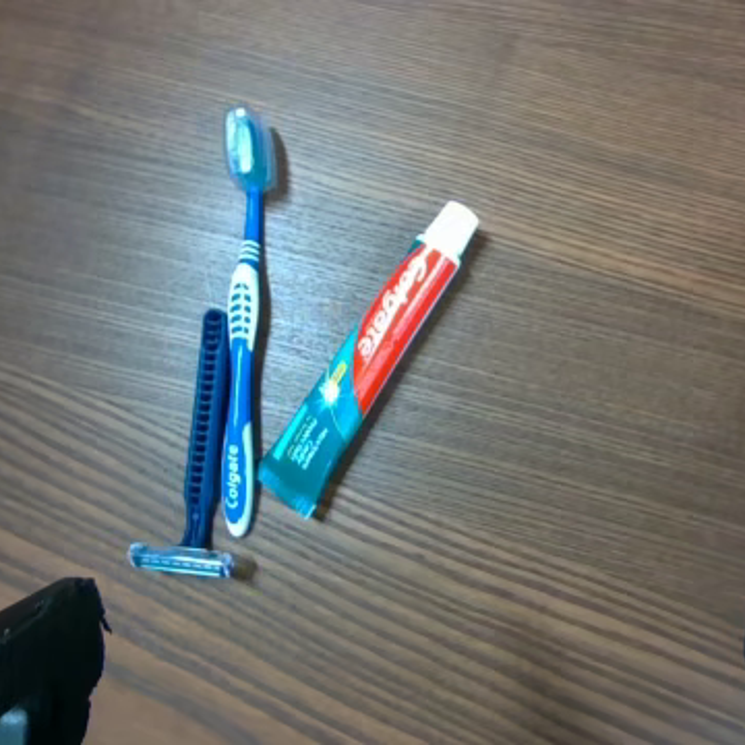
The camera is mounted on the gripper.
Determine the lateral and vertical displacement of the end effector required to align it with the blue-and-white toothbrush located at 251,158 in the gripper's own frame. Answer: 3.1in left, then 1.1in up
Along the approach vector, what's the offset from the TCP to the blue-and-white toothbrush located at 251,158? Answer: 9.3in
